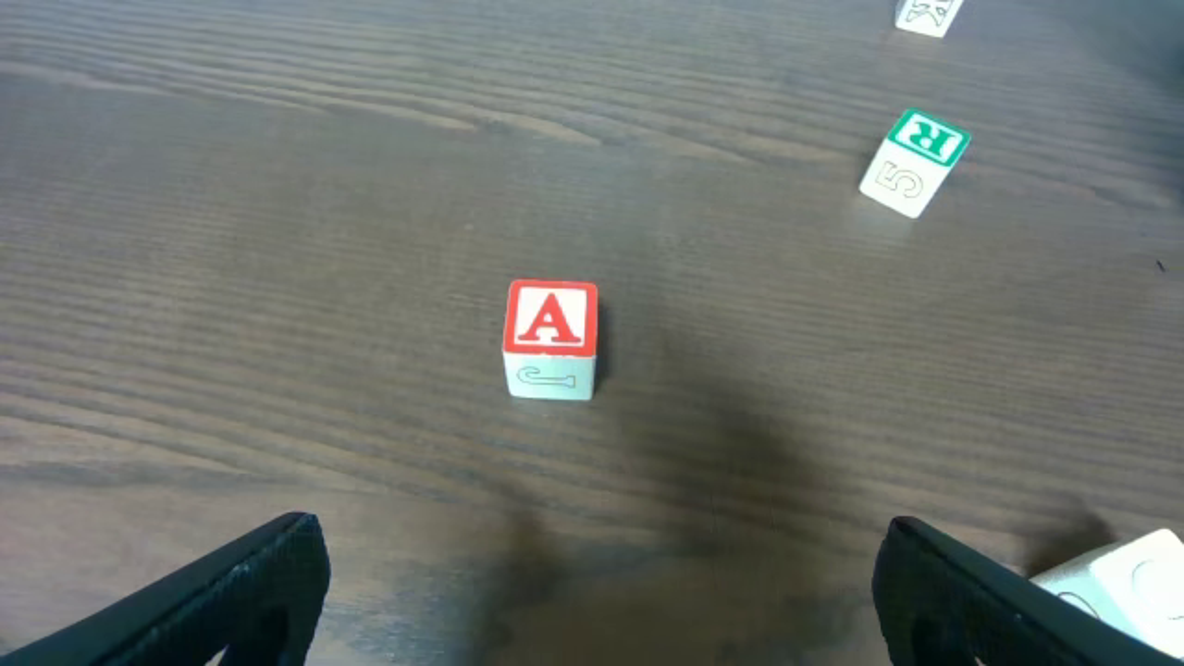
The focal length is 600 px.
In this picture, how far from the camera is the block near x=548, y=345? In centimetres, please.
around 19.2 cm
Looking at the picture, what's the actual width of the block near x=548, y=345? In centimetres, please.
around 3.0 cm
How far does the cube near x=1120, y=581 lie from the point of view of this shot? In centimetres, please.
around 16.0 cm
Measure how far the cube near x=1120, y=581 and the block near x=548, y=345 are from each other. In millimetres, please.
around 172 mm
